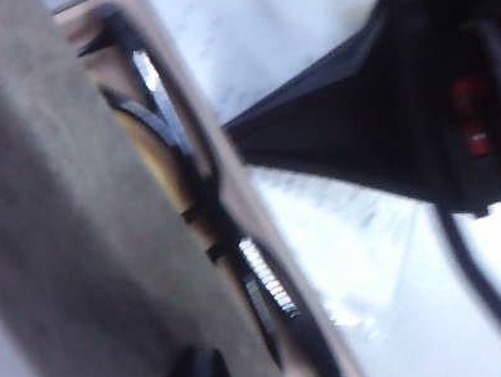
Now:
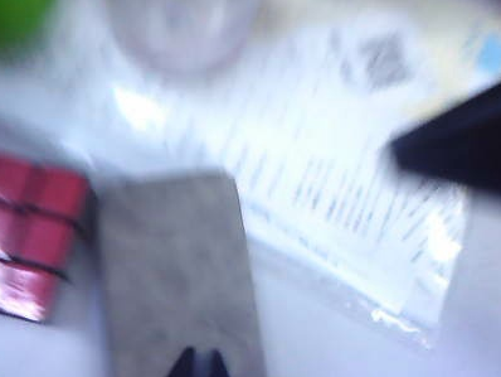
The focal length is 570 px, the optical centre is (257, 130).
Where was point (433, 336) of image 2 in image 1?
[386, 322]
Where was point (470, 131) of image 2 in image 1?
moved
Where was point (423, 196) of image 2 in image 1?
hidden
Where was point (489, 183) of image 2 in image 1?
moved
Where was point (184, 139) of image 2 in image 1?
hidden
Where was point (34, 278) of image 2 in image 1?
out of view
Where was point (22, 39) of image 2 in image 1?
out of view
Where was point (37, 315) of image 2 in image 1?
out of view
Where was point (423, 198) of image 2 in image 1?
hidden
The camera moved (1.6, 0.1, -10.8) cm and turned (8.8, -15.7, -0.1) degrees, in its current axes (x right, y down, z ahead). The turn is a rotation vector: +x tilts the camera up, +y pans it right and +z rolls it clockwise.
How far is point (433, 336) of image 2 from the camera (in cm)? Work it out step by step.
Same point in image 1: (386, 322)
Lens distortion: small
Without the rotation = (386, 322) rotated by (-8.8, 15.7, 0.1) degrees = (583, 456)
Disparity in x = 583 - 433 = 150 px
Pixels from centre = 583 - 257 = 326 px
Depth = (focal length * move right - pixels from centre * move ahead) / disparity = (570 * 1.6 - 326 * (-10.8)) / 150 = (912 - (-3520.8)) / 150 = 4432.8 / 150 = 29.6 cm
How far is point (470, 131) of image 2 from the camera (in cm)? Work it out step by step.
Same point in image 1: it moved, so can't triangulate
Depth: about 13.7 cm
